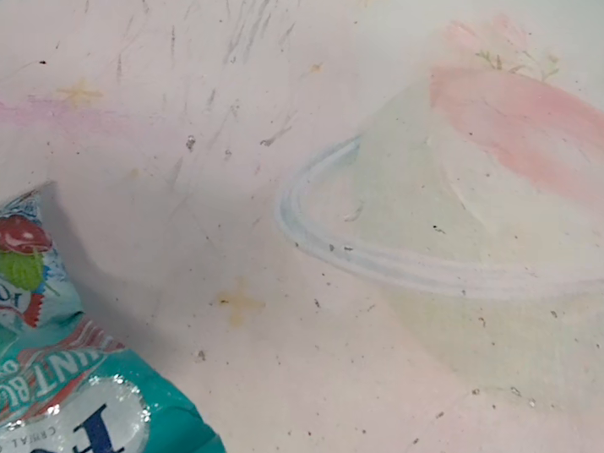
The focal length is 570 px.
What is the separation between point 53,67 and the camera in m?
0.292

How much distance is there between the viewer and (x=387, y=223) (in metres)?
0.304

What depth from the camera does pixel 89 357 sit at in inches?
7.73

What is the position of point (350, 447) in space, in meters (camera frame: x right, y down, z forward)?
(0.020, 0.090, 0.259)

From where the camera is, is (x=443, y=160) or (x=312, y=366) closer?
(x=312, y=366)

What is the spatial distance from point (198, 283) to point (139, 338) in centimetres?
3.5

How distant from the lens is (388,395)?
27.2cm

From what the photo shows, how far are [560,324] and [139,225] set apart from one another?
0.222 m

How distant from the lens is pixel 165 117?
0.969ft

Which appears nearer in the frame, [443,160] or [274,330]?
[274,330]

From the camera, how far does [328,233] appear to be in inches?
11.54

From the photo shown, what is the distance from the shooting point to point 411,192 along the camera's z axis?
12.40 inches

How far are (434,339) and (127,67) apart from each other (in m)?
0.209

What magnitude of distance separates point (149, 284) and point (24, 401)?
8.5 cm

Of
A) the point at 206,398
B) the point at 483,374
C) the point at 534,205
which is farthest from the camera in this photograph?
the point at 534,205

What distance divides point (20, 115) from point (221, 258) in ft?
0.408

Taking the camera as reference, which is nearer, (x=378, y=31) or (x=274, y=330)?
(x=274, y=330)

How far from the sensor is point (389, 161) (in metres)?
0.318

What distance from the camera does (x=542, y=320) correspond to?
12.17 inches

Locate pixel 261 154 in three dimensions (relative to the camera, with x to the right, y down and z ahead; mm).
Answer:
(-23, -36, 300)

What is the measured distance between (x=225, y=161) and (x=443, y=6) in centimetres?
18.6

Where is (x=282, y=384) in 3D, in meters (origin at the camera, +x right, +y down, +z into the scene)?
(-0.010, 0.066, 0.261)

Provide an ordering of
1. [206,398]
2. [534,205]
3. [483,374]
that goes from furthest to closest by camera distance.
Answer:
[534,205], [483,374], [206,398]
